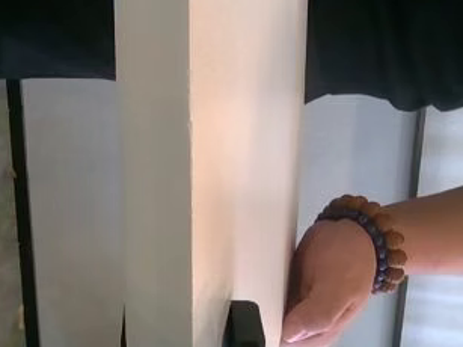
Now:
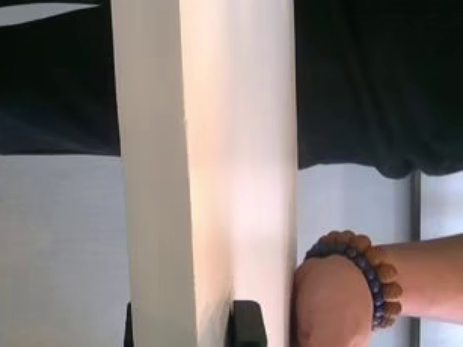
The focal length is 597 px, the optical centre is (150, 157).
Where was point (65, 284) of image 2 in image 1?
[100, 198]
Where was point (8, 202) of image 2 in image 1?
[51, 123]
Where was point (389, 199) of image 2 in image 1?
[395, 137]
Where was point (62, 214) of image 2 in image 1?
[100, 136]
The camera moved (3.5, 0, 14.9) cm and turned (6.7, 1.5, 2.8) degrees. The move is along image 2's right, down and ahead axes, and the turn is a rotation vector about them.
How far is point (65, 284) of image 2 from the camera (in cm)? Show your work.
In image 1: (100, 198)
Lens distortion: small
Without the rotation = (100, 198) rotated by (-6.7, -1.5, -2.8) degrees = (87, 272)
Disparity in x = 87 − 65 = 22 px
Pixels from centre = 87 − 150 = -63 px
Depth = (focal length × move right − pixels from centre × move ahead) / disparity = (597 × 3.5 − (-63) × 14.9) / 22 = (2089.5 − (-938.7)) / 22 = 3028.2 / 22 = 137.6 cm
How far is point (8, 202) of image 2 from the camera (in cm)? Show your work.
In image 1: (51, 123)
Lens distortion: small
Without the rotation = (51, 123) rotated by (-6.7, -1.5, -2.8) degrees = (35, 198)
Disparity in x = 35 − 8 = 27 px
Pixels from centre = 35 − 150 = -115 px
Depth = (focal length × move right − pixels from centre × move ahead) / disparity = (597 × 3.5 − (-115) × 14.9) / 27 = (2089.5 − (-1713.5)) / 27 = 3803 / 27 = 140.9 cm
